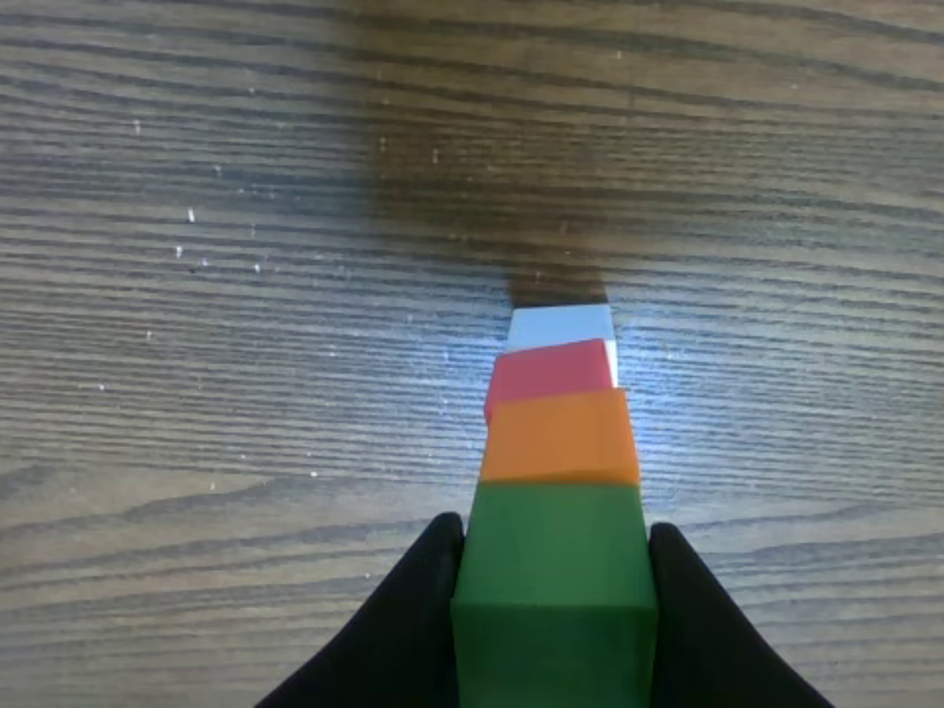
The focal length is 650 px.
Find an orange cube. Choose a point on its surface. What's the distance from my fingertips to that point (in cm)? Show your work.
Where the fingertips would meet: at (553, 558), depth ≈ 9.9 cm
Orange cube: at (555, 437), depth ≈ 11.3 cm
Ahead = object depth - fingertip depth = 11.3 - 9.9 = 1.4 cm
Right of the fingertips ≈ 0.0 cm
Down from the fingertips ≈ -1.7 cm
Straight-line distance = √(ahead² + right² + down²) = √(1.4² + 0.0² + (-1.7)²) = 2.2 cm
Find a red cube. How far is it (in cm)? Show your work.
Position in the image: (553, 370)
Edge pixels: (490, 388), (608, 357)
Span in pixels = √((608 - 490)² + (388 - 357)²) = 122 px
True span ≈ 2.6 cm
Distance = focal length × true span / span in pixels = 650 × 2.6 / 122 = 13.9 cm
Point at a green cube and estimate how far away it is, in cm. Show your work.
Position in the image: (553, 589)
Edge pixels: (455, 595), (655, 595)
Span in pixels = 655 - 455 = 200 px
True span ≈ 2.6 cm
Distance = focal length × true span / span in pixels = 650 × 2.6 / 200 = 8.4 cm
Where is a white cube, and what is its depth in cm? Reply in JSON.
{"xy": [565, 323], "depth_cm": 15.9}
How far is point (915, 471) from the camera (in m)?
0.191
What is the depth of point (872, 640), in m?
0.219
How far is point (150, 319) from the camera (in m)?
0.175
